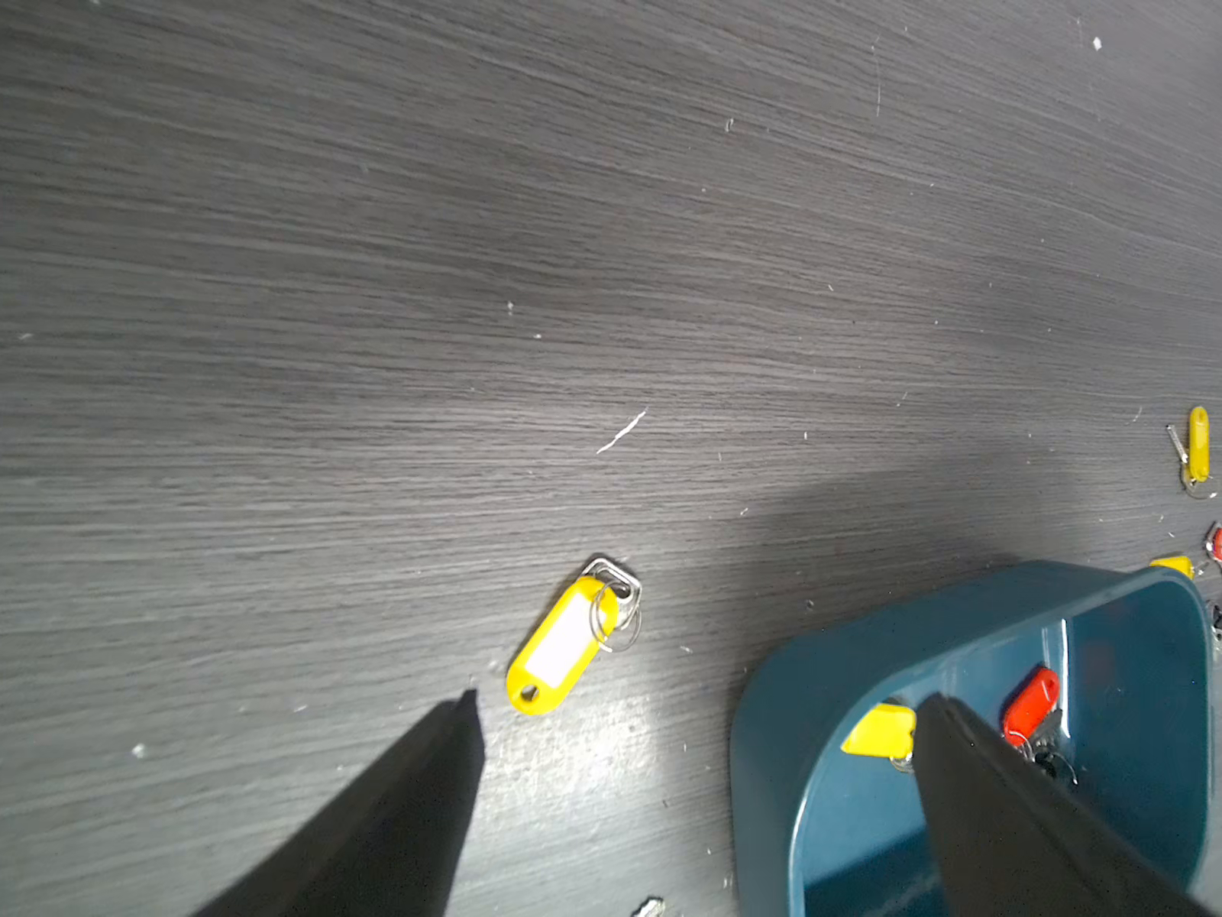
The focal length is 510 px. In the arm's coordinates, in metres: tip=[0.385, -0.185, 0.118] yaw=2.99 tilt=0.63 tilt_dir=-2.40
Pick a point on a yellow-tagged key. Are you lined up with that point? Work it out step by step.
Yellow-tagged key: at (576, 632)
Going straight down, the gripper lands at: (574, 597)
Error right in the image ≈ 0.001 m
Error up in the image ≈ -0.012 m
Image right, in the arm's axes = (cos(yaw), sin(yaw)) = (cos(2.99), sin(2.99)) = (-0.989, 0.151)
Image up, in the arm's axes = (-sin(yaw), cos(yaw)) = (-0.151, -0.989)
Move = error right · image right + error up · image up = 0.001 · (-0.989, 0.151) + (-0.012) · (-0.151, -0.989) = (0.001, 0.012) m
New position = tip + move = (0.385, -0.185) + (0.001, 0.012) = (0.386, -0.173) m
Length of the move = √(0.001² + 0.012²) = 0.012 m
Lined up (within 0.02 m)? 0.012 < 0.02, so yes
